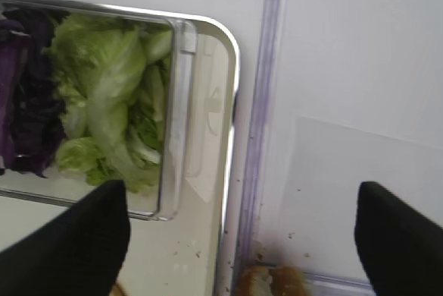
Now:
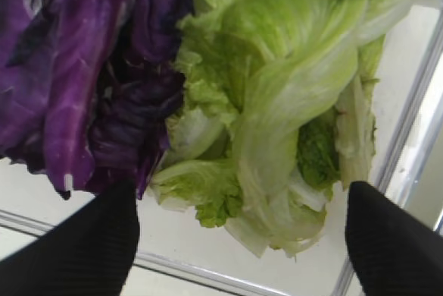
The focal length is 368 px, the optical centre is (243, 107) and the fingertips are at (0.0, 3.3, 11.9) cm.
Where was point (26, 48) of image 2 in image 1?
out of view
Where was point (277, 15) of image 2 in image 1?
[99, 44]
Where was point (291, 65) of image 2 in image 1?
[106, 68]
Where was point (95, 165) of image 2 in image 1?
[15, 148]
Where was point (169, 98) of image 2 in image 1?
[57, 103]
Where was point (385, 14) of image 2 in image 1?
[163, 39]
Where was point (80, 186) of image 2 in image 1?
[8, 163]
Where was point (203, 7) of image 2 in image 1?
[52, 43]
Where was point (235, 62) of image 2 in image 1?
[81, 71]
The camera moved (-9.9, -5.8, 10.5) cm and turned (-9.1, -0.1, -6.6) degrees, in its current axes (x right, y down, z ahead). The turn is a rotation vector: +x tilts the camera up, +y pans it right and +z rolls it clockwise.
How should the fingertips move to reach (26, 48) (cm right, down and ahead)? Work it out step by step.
Match in image 1: out of view, so can't triangulate
Estimated depth ≈ 15.4 cm
Right of the camera ≈ -8.9 cm
Down from the camera ≈ -2.4 cm
Offset = (right, down, depth) − fingertips = (-8.9, -2.4, 15.4) − (0.0, 3.3, 11.9) = (-8.9, -5.7, 3.5) cm
Between the fingers? no
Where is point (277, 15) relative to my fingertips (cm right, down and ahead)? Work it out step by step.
Match in image 1: (99, 44)
Lens distortion: small
Corrected for the turn = (99, 44) rotated by (9.1, 0.1, 6.6) degrees = (105, -35)
Parallax in x = 105 − 277 = -172 px
Pixels from centre = 105 − 243 = -138 px
Depth = (focal length × move right − pixels from centre × move ahead) / parallax = (368 × (-9.9) − (-138) × 10.5) / (-172) = (-3643.2 − (-1449)) / (-172) = -2194.2 / (-172) = 12.8 cm
Right of the camera = (x − centre x) × depth / focal length = (277 − 243) × 12.8 / 368 = 1.2 cm
Down from the camera = (y − centre y) × depth / focal length = (15 − 107) × 12.8 / 368 = -3.2 cm
Offset = (right, down, depth) − fingertips = (1.2, -3.2, 12.8) − (0.0, 3.3, 11.9) = (1.2, -6.5, 0.9) cm
Between the fingers? no
